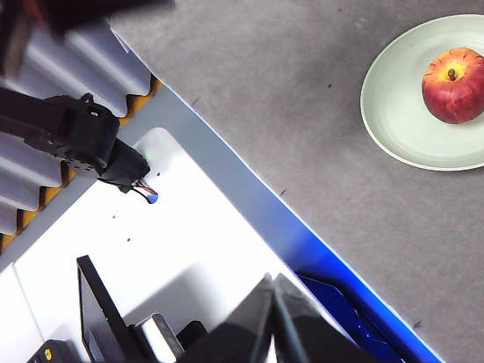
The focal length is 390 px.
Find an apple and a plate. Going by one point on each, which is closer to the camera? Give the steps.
Apple: at (457, 85), depth ≈ 39.5 cm
Plate: at (399, 120), depth ≈ 47.8 cm
Comparison: 39.5 < 47.8
Closer: apple
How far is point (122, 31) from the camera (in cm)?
72.5
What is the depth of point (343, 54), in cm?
53.8
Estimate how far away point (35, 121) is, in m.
0.408
